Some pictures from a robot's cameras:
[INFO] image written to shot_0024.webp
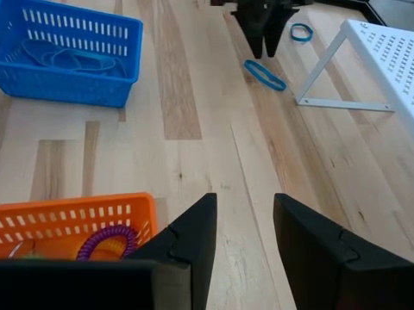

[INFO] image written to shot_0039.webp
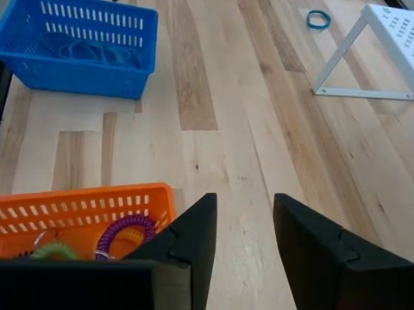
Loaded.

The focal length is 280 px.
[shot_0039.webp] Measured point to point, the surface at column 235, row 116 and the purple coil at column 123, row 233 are 20.2 cm apart.
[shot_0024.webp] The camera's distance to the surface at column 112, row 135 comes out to 32.4 cm.
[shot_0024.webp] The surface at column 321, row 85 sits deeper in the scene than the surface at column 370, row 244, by 41.7 cm.
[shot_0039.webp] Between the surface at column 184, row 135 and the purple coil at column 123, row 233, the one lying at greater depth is the surface at column 184, row 135.
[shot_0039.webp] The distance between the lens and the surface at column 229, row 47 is 44.1 cm.
